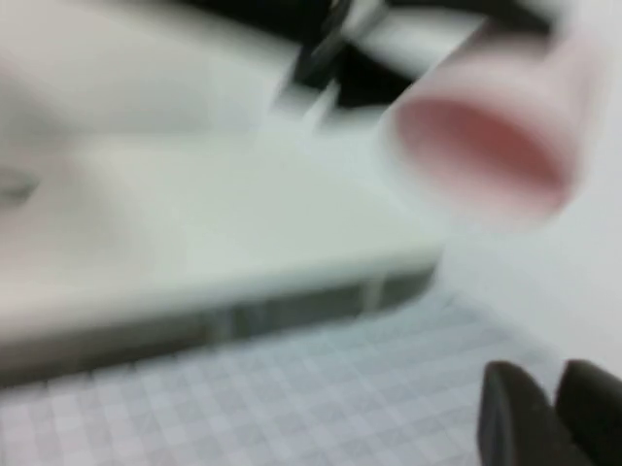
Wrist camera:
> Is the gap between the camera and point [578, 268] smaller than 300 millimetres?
no
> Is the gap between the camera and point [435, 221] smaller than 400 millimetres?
no
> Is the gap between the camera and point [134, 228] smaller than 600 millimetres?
no
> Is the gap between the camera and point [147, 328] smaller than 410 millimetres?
no
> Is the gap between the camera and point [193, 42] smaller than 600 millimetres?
no
